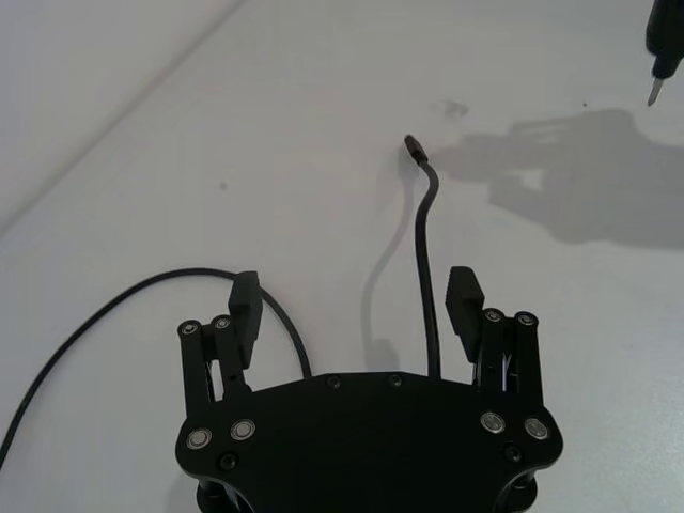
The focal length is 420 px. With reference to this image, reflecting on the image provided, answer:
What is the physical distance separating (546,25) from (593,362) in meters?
0.26

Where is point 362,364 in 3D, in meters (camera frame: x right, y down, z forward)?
(0.011, 0.058, 0.236)

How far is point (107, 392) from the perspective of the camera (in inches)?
10.89

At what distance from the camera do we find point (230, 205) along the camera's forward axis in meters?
0.33

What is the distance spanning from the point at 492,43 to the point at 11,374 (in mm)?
445

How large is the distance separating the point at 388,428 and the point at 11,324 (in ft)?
1.20

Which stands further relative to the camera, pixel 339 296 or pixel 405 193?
pixel 405 193

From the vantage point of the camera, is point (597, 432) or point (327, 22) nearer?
point (597, 432)

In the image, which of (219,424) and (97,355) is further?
(97,355)

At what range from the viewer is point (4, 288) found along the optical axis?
0.36 meters

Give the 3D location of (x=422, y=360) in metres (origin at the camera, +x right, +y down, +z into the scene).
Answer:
(0.043, 0.054, 0.227)

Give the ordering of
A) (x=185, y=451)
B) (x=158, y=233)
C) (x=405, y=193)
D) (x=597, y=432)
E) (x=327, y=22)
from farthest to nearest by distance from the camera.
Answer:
1. (x=327, y=22)
2. (x=158, y=233)
3. (x=405, y=193)
4. (x=597, y=432)
5. (x=185, y=451)

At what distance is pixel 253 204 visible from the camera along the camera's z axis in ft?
1.05

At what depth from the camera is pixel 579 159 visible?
0.843ft

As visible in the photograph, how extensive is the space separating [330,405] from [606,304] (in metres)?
0.17

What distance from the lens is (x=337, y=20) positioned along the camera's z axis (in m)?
0.41

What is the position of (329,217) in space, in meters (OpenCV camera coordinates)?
(-0.009, -0.030, 0.292)

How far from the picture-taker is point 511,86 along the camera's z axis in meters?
0.30

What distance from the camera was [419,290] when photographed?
24.7 cm

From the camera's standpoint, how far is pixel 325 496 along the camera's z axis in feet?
0.28

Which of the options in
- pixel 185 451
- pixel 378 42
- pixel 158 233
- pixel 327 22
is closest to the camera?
pixel 185 451

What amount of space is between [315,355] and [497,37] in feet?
0.93

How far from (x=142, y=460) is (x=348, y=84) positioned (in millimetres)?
312
